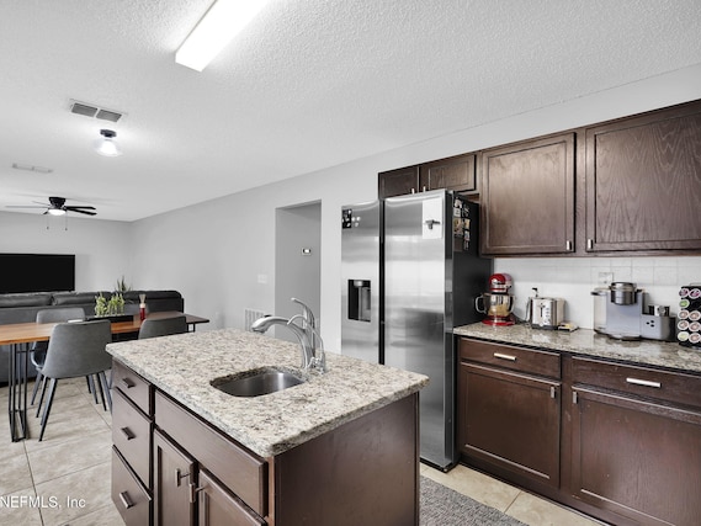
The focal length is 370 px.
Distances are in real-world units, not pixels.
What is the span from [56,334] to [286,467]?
281 centimetres

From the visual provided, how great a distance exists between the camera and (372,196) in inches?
143

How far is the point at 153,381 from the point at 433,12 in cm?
191

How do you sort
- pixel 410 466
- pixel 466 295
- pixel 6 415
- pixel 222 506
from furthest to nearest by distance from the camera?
pixel 6 415
pixel 466 295
pixel 410 466
pixel 222 506

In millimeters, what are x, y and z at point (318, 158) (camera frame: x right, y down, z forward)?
(-328, -1057, 3762)

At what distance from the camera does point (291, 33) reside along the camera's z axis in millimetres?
1748

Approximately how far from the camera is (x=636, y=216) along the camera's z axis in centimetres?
209

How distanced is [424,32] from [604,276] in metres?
1.84

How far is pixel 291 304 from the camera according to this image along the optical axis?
503 centimetres

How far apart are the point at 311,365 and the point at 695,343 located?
1.95 meters

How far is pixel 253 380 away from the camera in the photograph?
1529 mm

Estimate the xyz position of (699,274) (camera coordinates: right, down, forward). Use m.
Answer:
(1.92, 0.06, 2.09)

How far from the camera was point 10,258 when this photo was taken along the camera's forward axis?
708cm

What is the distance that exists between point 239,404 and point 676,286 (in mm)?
2433

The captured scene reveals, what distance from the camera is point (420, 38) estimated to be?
1806mm

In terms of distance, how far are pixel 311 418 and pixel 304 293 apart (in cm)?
419

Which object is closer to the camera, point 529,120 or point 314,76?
point 314,76

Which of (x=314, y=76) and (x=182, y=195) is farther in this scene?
(x=182, y=195)

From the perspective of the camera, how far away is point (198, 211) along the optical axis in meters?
6.28

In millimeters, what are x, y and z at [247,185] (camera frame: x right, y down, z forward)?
(-1400, -1047, 5005)

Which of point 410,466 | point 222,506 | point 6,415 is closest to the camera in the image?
point 222,506

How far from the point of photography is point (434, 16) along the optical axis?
1.65m

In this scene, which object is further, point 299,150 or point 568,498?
point 299,150
